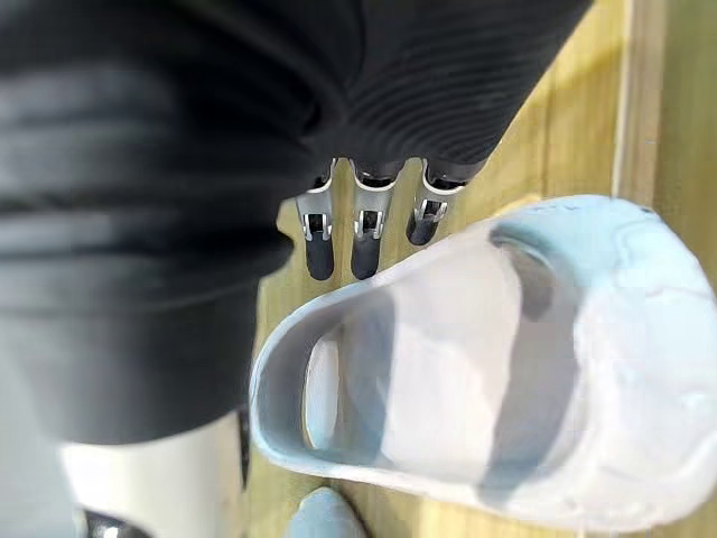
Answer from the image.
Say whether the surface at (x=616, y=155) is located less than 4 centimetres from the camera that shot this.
nope
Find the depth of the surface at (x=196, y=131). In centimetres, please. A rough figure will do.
4 centimetres
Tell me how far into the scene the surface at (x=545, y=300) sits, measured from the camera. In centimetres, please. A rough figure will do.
10 centimetres
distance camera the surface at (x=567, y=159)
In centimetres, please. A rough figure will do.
10 centimetres
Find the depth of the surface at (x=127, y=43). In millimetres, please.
34 millimetres
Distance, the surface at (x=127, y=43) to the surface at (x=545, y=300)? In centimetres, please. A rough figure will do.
11 centimetres
